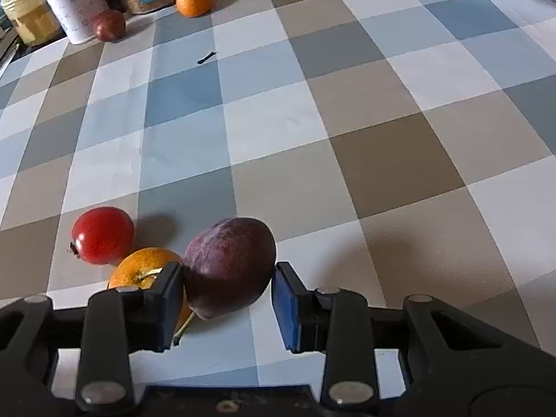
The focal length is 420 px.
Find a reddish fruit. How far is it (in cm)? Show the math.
Pixel: (104, 230)
Opposite edges: (101, 206), (101, 264)
Apparent span = 264 − 206 = 58 px
Actual span ≈ 3.3 cm
Depth = focal length × actual span ÷ apparent span = 420 × 3.3 ÷ 58 = 23.9 cm
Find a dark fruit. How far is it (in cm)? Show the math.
Pixel: (229, 261)
Opposite edges: (216, 224), (243, 307)
Apparent span = √((243 − 216)² + (307 − 224)²) = 87 px
Actual span ≈ 2.9 cm
Depth = focal length × actual span ÷ apparent span = 420 × 2.9 ÷ 87 = 14.0 cm
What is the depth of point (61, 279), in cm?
24.3
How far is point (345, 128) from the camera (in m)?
0.256
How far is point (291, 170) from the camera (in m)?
0.247
